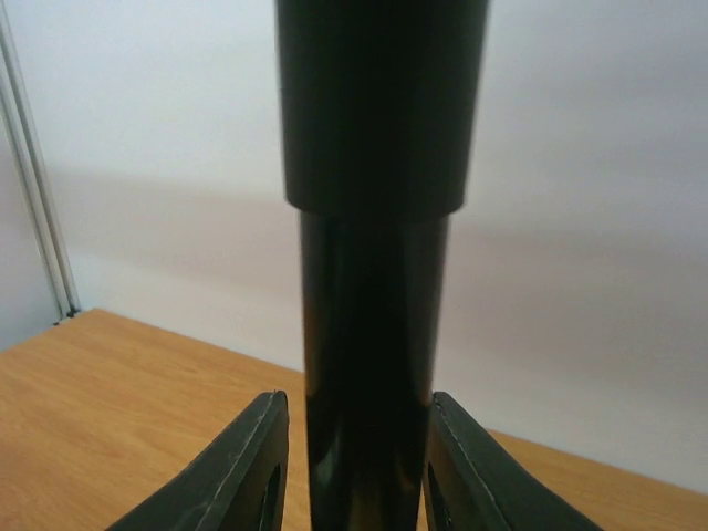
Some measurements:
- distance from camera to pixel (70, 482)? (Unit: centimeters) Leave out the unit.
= 46.0
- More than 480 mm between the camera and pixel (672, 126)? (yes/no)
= no
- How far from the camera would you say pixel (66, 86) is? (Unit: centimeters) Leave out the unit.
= 64.1
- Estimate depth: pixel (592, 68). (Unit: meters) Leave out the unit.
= 0.374
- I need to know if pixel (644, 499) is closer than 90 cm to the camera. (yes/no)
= yes
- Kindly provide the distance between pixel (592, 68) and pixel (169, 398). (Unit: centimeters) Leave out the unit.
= 61.2
